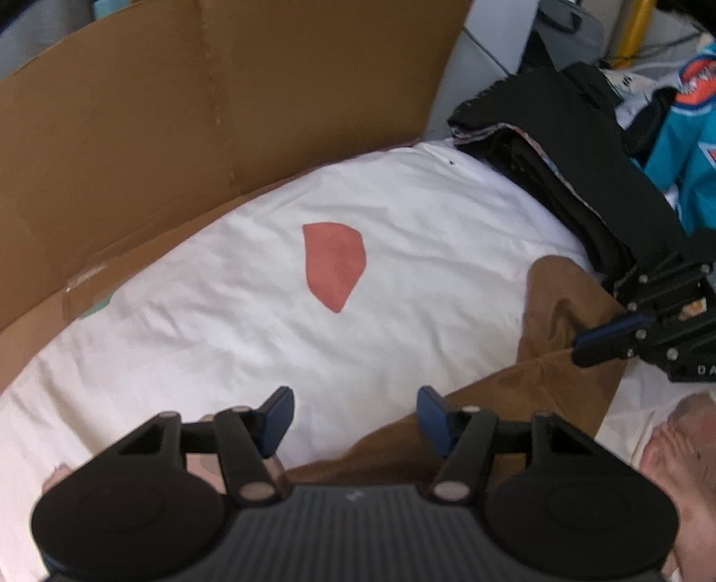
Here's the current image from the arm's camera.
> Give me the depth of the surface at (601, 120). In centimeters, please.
35.3 cm.
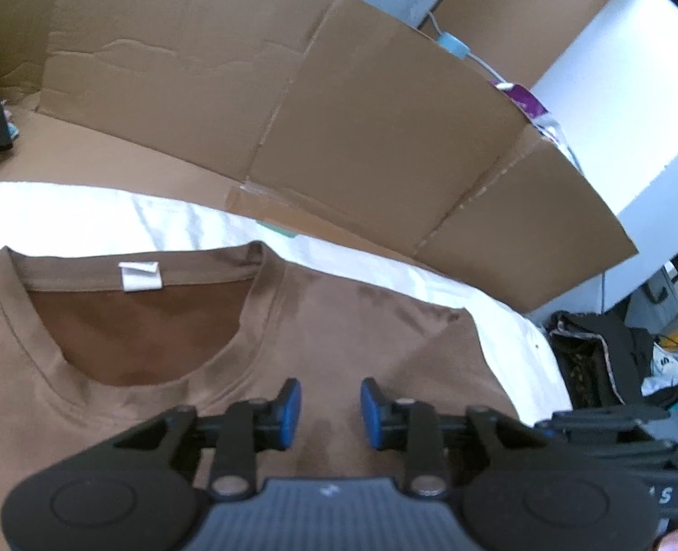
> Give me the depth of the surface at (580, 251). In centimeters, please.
34.2 cm.
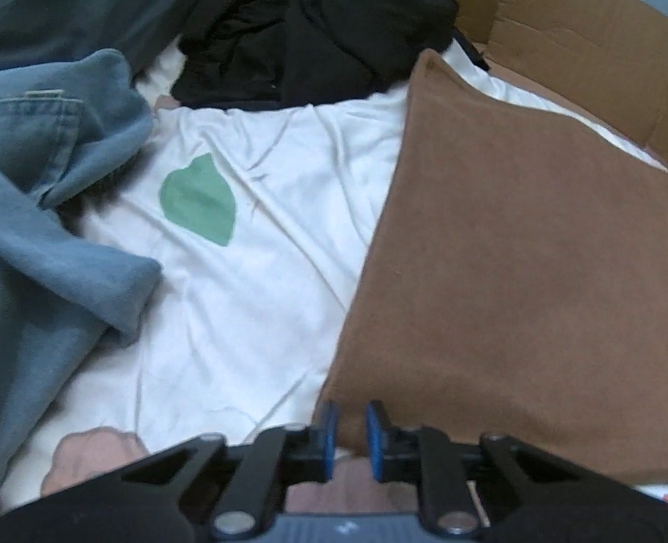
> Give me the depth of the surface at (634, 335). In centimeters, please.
19.3 cm.
